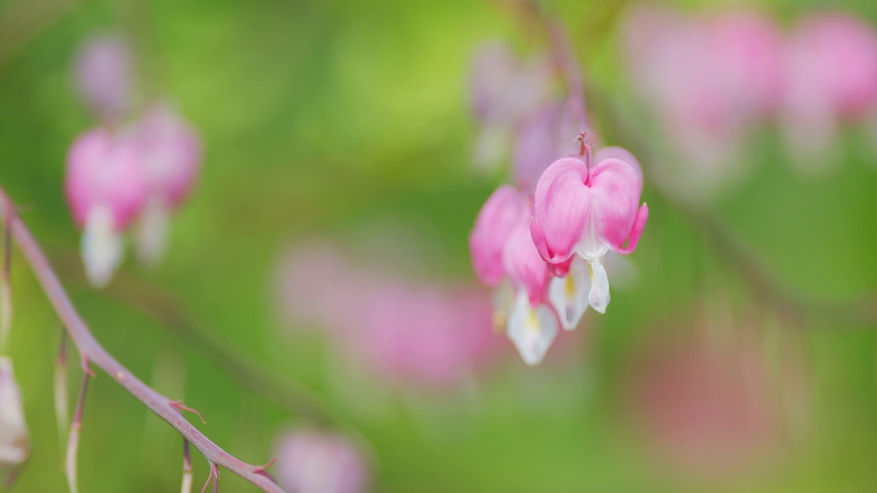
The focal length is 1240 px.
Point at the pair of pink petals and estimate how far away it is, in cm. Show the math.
Pixel: (588, 208)
Edges: (532, 234), (641, 183)
Span in the image = sqrt((641 - 532)^2 + (234 - 183)^2) = 120 px
True span ≈ 2.4 cm
Distance = focal length * true span / span in the image = 1240 * 2.4 / 120 = 24.8 cm
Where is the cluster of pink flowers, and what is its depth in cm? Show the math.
Pixel: (551, 208)
Edges: (540, 361), (556, 40)
Span in the image = sqrt((556 - 540)^2 + (361 - 40)^2) = 321 px
True span ≈ 6.7 cm
Distance = focal length * true span / span in the image = 1240 * 6.7 / 321 = 25.9 cm
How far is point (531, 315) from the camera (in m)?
0.263
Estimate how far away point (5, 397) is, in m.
0.253
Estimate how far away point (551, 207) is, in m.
0.247
